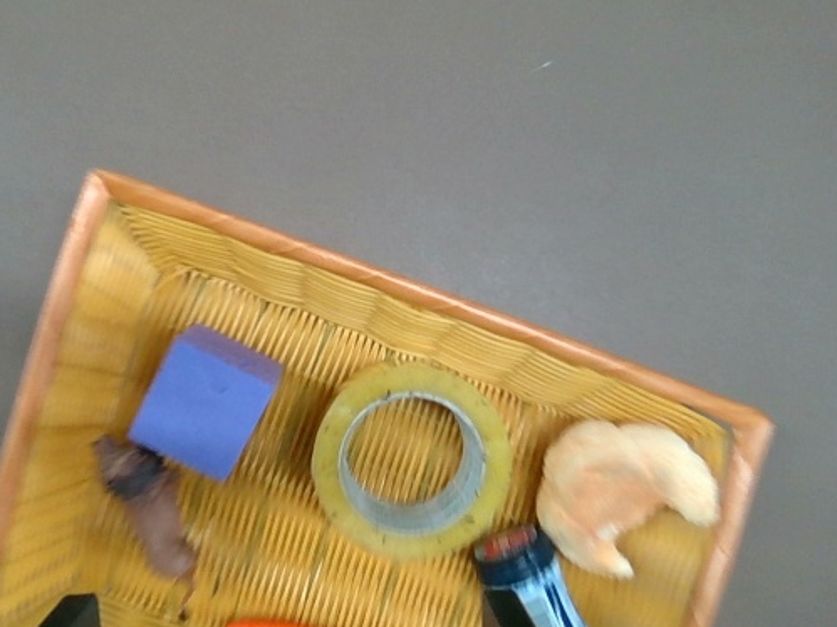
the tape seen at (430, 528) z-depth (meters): 0.37
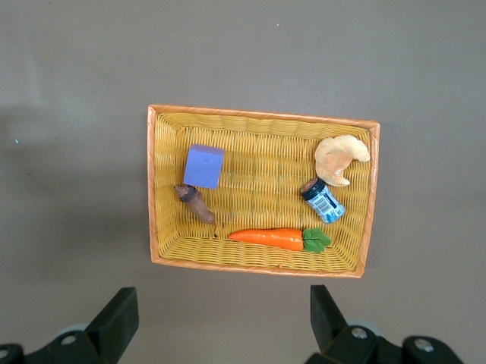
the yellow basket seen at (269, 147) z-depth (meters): 0.56
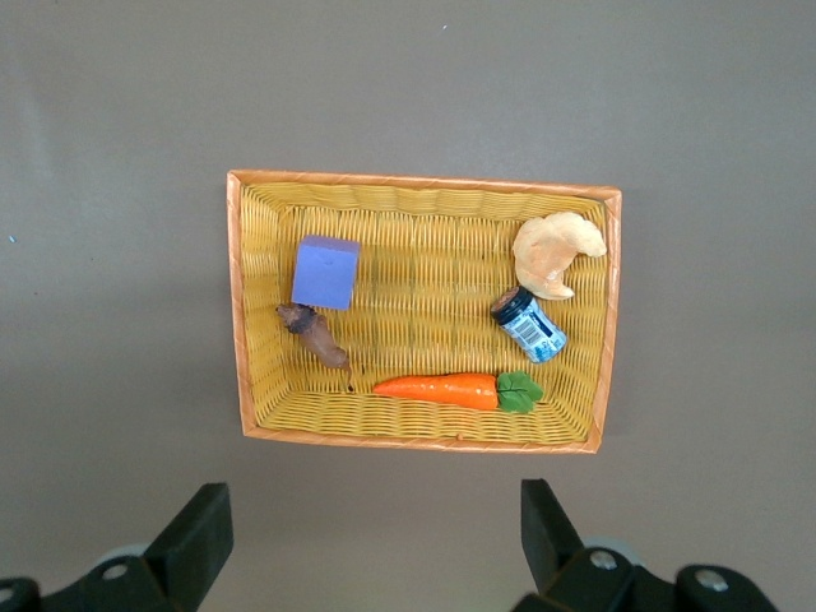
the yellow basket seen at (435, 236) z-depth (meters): 0.55
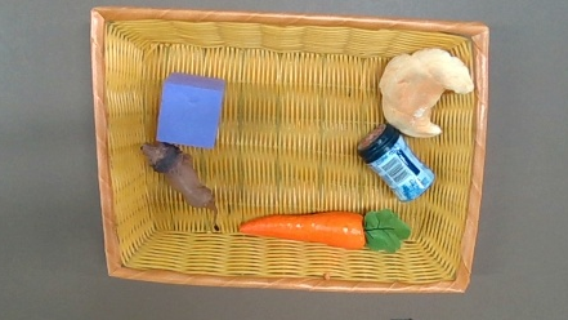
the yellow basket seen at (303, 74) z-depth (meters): 0.55
